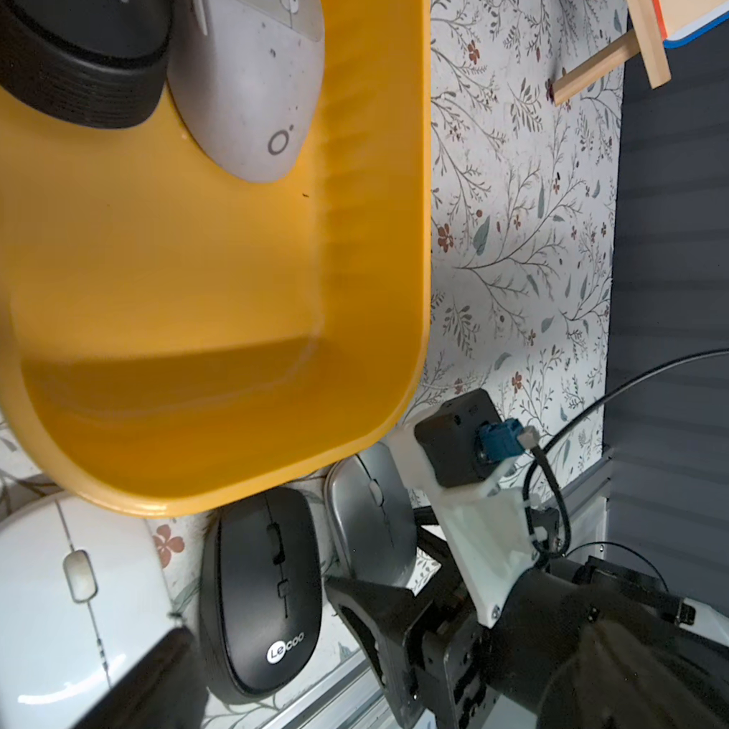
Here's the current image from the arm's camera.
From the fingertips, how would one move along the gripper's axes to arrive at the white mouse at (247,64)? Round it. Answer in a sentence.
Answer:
Along the gripper's own axes, the white mouse at (247,64) is offset from the fingertips by 0.05 m left, 0.10 m up and 0.14 m forward.
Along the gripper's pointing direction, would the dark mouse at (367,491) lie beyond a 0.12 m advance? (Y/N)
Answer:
Y
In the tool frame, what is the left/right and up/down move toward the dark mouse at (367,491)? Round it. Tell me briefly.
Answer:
It's 0.01 m left and 0.09 m down.
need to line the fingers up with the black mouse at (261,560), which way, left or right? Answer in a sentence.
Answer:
Aligning the TCP with the black mouse at (261,560) requires a shift to the left.
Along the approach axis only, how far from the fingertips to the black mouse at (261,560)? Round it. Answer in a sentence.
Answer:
Only counting the approach direction, the black mouse at (261,560) is forward of the fingertip plane by 0.10 m.
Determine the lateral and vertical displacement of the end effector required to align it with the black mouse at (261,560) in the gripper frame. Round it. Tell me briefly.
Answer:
Move the gripper 0.06 m left and 0.08 m down.
